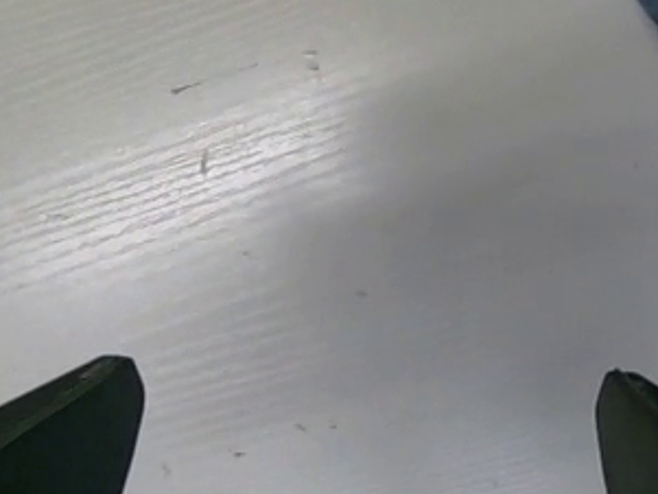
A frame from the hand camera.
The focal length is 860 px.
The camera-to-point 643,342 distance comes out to 298 mm.
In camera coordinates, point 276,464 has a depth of 312 mm.
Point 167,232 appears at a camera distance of 305 mm.
